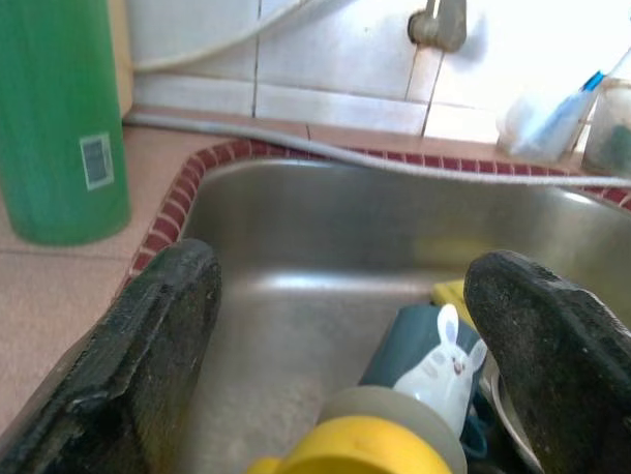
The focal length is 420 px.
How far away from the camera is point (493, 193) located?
40.4 centimetres

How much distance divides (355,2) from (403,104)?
0.366ft

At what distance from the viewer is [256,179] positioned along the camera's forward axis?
362mm

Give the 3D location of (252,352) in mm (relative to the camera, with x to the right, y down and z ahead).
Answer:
(-55, 101, 368)

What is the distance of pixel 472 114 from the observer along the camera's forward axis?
455mm

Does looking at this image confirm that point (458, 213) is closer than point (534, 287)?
No

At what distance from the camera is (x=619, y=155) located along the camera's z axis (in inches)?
15.33

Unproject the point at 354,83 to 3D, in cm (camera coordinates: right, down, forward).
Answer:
(4.0, -15.8, 42.5)

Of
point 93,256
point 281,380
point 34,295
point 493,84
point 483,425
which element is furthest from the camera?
point 493,84

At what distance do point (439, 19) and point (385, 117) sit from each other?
12.1cm

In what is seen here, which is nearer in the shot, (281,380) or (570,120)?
(281,380)

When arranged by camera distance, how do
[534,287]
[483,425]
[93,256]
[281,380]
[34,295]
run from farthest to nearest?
1. [281,380]
2. [483,425]
3. [93,256]
4. [34,295]
5. [534,287]

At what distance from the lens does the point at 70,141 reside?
0.600 feet

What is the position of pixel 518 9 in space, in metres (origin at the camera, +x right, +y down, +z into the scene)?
(0.200, -0.223, 0.404)

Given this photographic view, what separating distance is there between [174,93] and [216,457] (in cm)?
32.6

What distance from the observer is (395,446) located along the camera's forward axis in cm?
20.0

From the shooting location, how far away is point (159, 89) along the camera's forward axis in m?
0.41

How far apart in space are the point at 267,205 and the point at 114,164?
0.18 meters

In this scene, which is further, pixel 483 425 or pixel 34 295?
pixel 483 425

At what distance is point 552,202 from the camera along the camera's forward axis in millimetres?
410

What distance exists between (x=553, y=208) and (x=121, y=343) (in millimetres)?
441

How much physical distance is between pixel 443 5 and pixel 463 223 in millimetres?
199

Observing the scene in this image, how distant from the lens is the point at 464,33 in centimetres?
34.8
